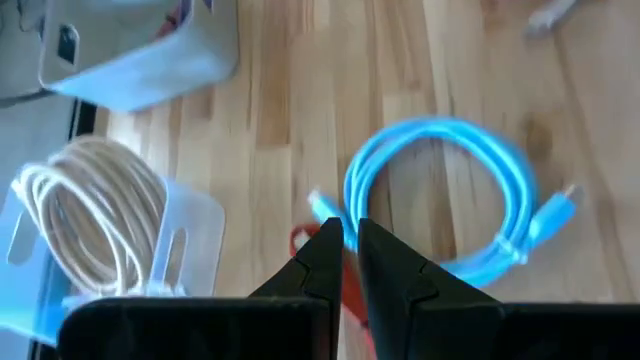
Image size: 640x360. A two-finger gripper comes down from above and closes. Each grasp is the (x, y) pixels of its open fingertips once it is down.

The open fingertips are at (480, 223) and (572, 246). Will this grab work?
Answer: Yes

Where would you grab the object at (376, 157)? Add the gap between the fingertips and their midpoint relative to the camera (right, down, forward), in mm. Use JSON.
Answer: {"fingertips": [[443, 157], [459, 114]], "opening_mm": 37, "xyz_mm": [100, -36, 250]}

